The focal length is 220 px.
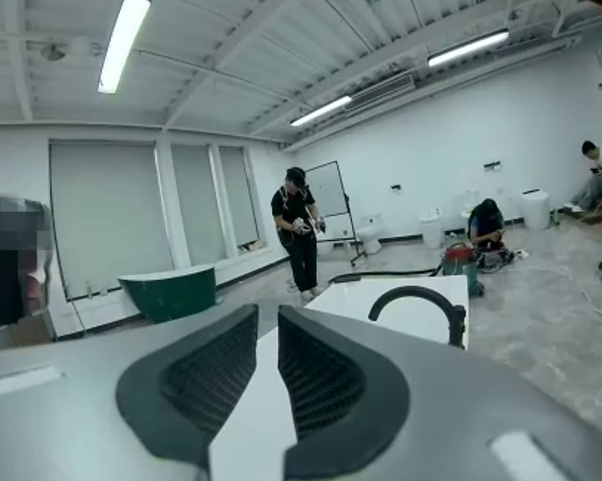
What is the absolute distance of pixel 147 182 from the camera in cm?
294.3

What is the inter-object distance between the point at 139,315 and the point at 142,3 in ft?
11.47

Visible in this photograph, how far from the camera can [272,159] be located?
5.02 m

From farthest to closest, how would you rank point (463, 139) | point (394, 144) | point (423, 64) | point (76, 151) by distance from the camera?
point (394, 144), point (463, 139), point (423, 64), point (76, 151)

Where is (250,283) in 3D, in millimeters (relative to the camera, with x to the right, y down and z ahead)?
(-881, 781, 3960)

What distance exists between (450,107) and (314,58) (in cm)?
274.6

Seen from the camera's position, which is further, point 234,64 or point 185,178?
point 185,178

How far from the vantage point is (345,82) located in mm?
2788

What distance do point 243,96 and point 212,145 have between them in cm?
125.5

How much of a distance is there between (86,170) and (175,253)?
185.0cm

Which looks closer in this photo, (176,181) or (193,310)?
(193,310)

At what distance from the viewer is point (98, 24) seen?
84.0 centimetres

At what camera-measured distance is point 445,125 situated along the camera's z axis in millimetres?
3463

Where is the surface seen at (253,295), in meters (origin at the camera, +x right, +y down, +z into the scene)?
(-0.693, 0.835, 3.333)

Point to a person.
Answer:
(299,222)

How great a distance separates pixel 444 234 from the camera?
3.62 m

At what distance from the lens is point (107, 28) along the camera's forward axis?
0.93 metres

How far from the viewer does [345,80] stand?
108.73 inches
